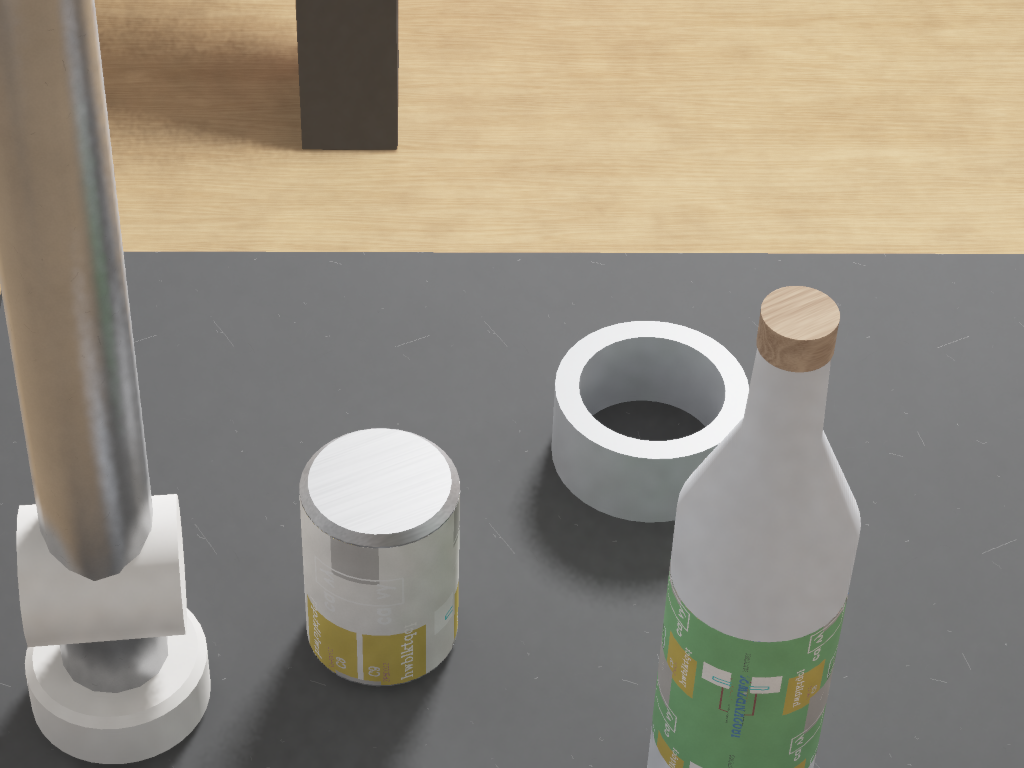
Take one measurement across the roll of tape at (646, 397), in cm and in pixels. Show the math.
Physical span ~ 11.0 cm
Opposite edges: (579, 497), (692, 329)
Apparent span = sqrt((692 - 579)**2 + (497 - 329)**2) = 202 px
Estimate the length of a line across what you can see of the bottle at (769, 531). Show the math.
Physical span ~ 7.5 cm
Opposite edges: (675, 521), (857, 542)
Apparent span = sqrt((857 - 675)**2 + (542 - 521)**2) = 183 px
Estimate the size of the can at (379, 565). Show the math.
Physical span ~ 12.6 cm
Opposite edges: (379, 428), (379, 685)
Apparent span = 685 - 428 = 257 px
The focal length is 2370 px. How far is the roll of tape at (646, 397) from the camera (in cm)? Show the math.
Distance from the camera = focal length * physical span / apparent span = 2370 * 11.0 / 202 = 129.1 cm
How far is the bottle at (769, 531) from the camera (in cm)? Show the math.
Distance from the camera = focal length * physical span / apparent span = 2370 * 7.5 / 183 = 97.1 cm
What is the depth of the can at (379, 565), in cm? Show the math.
Distance from the camera = focal length * physical span / apparent span = 2370 * 12.6 / 257 = 116.2 cm
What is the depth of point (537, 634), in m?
1.17
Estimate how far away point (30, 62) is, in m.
0.85
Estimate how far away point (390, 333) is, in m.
1.31
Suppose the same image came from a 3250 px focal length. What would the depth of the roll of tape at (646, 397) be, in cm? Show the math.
Distance from the camera = focal length * physical span / apparent span = 3250 * 11.0 / 202 = 177.0 cm
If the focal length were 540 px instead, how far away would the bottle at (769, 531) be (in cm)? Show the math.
Distance from the camera = focal length * physical span / apparent span = 540 * 7.5 / 183 = 22.1 cm
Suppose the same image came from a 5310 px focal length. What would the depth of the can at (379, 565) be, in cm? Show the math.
Distance from the camera = focal length * physical span / apparent span = 5310 * 12.6 / 257 = 260.3 cm
